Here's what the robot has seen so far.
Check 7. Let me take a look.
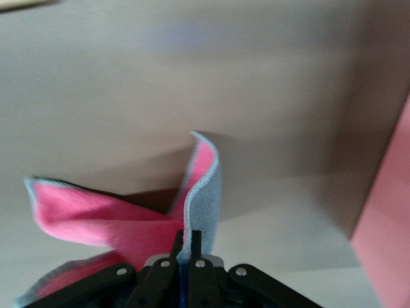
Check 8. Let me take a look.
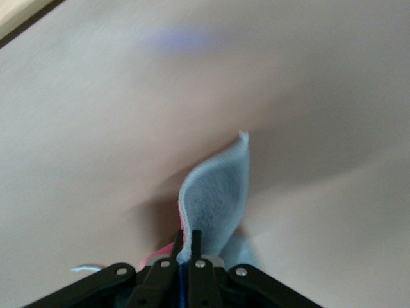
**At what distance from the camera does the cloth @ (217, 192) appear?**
Approx. 17.8 cm

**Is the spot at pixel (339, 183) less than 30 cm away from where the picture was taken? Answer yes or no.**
Yes

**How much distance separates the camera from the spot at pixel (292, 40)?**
Approx. 15.7 cm

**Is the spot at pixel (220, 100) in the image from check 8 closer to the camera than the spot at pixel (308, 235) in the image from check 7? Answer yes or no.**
Yes

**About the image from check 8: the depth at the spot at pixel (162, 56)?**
Approx. 15.7 cm

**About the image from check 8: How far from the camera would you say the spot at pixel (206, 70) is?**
Approx. 16.2 cm

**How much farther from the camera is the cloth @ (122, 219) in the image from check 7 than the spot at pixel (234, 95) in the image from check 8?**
6.1 cm

